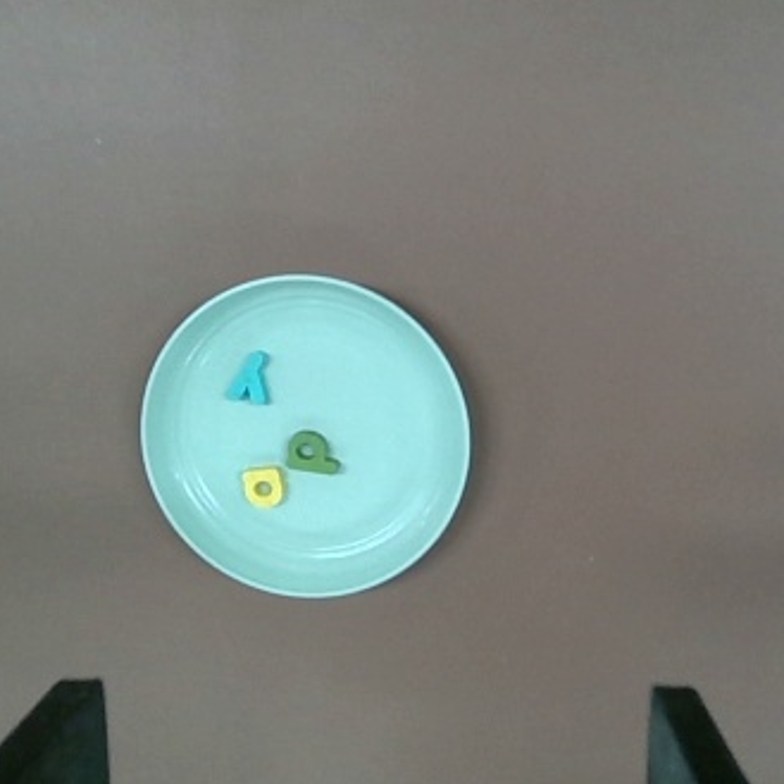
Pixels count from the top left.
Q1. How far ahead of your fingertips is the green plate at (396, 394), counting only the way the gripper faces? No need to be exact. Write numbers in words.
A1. Forty centimetres.

